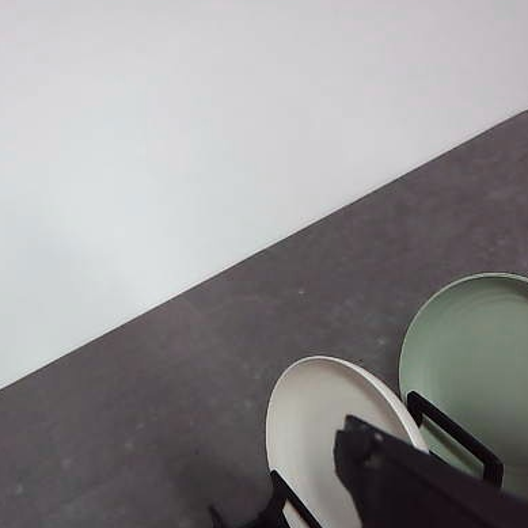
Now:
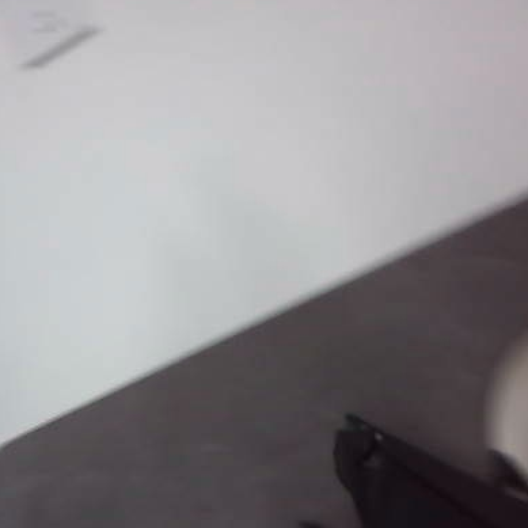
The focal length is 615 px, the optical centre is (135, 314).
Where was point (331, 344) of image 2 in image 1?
[128, 375]
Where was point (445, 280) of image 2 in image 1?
[222, 311]
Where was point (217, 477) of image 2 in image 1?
[22, 521]
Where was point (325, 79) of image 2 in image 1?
[108, 126]
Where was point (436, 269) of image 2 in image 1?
[214, 301]
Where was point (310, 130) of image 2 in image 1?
[98, 174]
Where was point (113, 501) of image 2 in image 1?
out of view
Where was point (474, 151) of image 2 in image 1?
[239, 196]
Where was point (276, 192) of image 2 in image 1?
[69, 231]
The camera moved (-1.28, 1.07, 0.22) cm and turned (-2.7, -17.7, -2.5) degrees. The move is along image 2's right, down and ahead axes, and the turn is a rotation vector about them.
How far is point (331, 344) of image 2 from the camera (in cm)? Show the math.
Same point in image 1: (128, 375)
Lens distortion: small
Corrected for the turn = (128, 375) rotated by (2.7, 17.7, 2.5) degrees = (321, 352)
Shift in x = 321 − 331 = -10 px
Pixels from centre = 321 − 135 = 186 px
Depth = (focal length × move right − pixels from centre × move ahead) ÷ shift = (615 × (-1.28) − 186 × 0.22) ÷ (-10) = (-787.2 − 40.92) ÷ (-10) = -828.12 ÷ (-10) = 82.8 cm
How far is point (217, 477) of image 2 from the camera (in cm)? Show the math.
Same point in image 1: (22, 521)
Lens distortion: small
Corrected for the turn = (22, 521) rotated by (2.7, 17.7, 2.5) degrees = (206, 486)
Shift in x = 206 − 217 = -11 px
Pixels from centre = 206 − 135 = 71 px
Depth = (focal length × move right − pixels from centre × move ahead) ÷ shift = (615 × (-1.28) − 71 × 0.22) ÷ (-11) = (-787.2 − 15.62) ÷ (-11) = -802.82 ÷ (-11) = 73.0 cm
